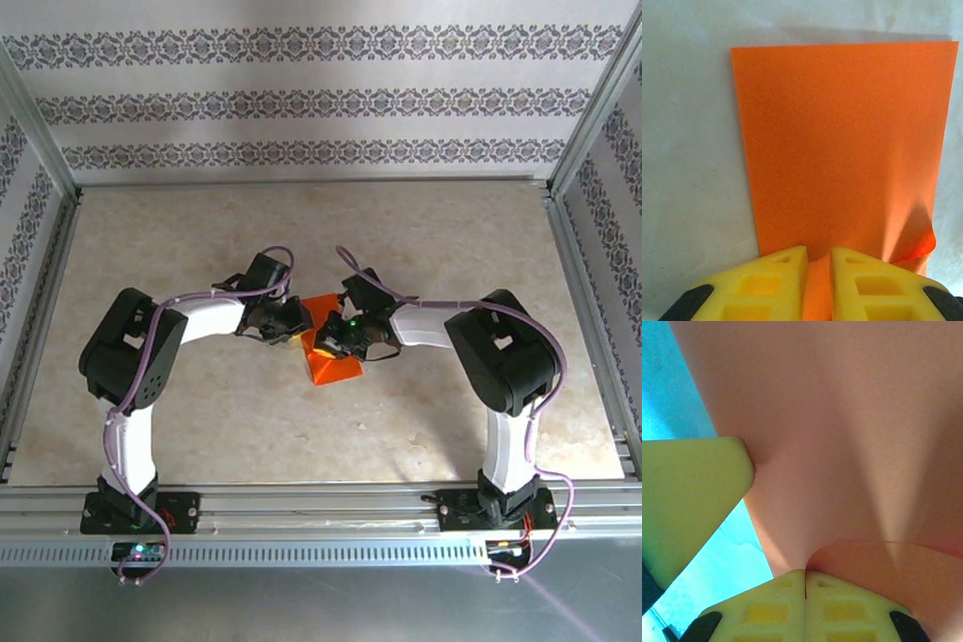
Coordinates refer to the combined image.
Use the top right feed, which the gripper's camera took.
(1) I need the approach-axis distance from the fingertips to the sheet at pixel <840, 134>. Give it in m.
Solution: About 0.014 m
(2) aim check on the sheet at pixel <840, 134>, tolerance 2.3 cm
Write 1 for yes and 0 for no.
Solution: 0
